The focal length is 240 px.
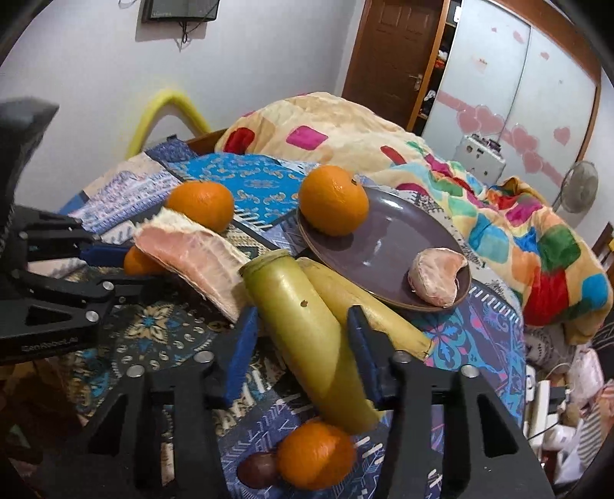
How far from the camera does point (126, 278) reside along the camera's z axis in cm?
11.4

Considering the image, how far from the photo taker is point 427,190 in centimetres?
40.3

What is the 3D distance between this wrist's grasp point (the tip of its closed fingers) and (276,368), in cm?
3.5

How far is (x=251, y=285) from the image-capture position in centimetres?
12.2

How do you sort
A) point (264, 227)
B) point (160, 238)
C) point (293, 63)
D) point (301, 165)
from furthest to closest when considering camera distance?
point (293, 63), point (301, 165), point (264, 227), point (160, 238)

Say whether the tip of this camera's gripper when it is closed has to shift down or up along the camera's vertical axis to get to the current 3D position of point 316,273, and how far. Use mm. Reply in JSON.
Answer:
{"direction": "up", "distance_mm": 25}

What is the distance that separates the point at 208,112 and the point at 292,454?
60.35 inches

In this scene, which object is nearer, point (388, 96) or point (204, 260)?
point (204, 260)

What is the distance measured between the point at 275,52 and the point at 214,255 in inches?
72.33

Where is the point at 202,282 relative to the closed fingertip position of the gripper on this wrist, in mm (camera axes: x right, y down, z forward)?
(-59, -20, 3)

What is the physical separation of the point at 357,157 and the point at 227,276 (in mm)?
455

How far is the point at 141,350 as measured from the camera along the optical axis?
115 mm

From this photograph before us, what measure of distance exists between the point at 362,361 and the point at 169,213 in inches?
6.06

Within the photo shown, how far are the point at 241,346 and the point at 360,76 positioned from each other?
2.81 metres

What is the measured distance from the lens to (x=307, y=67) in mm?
1639

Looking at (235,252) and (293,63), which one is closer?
(235,252)

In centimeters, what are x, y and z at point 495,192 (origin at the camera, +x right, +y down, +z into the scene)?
(85.0, -27.0, 74.5)

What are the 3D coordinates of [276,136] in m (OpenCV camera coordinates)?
(-0.062, -0.313, 0.575)

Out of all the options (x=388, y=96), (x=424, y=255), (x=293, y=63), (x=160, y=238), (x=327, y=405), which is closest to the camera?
(x=327, y=405)

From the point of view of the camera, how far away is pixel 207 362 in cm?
7.1

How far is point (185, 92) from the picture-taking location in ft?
3.08

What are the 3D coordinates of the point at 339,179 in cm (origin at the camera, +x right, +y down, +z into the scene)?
(3.3, -6.3, 19.2)

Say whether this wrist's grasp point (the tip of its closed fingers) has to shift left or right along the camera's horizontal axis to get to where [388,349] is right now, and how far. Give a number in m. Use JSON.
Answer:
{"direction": "right", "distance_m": 0.033}

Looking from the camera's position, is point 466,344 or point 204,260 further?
point 466,344

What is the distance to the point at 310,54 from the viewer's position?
1545mm

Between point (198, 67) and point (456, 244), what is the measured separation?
1.40 m

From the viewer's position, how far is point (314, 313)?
0.11 m
